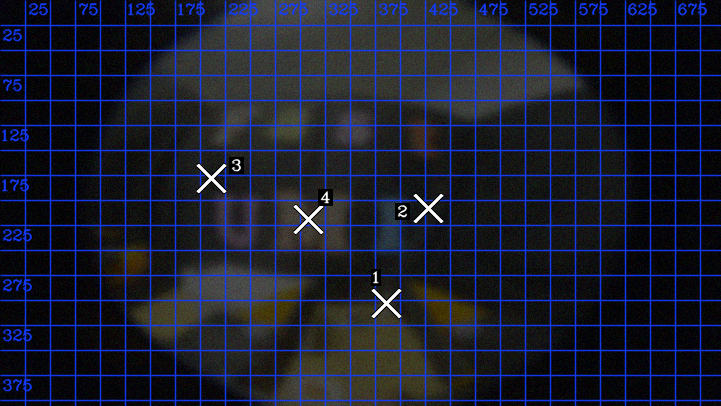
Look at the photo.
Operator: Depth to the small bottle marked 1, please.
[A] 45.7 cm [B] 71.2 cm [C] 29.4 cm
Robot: B
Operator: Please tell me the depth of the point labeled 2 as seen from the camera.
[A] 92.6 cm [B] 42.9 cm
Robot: A
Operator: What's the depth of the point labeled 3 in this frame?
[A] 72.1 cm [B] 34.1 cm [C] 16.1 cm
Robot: A
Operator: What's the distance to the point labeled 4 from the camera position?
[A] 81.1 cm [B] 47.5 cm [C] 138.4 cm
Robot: A
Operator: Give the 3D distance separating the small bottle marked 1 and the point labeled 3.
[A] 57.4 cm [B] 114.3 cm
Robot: B
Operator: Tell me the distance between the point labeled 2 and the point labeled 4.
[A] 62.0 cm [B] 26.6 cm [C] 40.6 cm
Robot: A
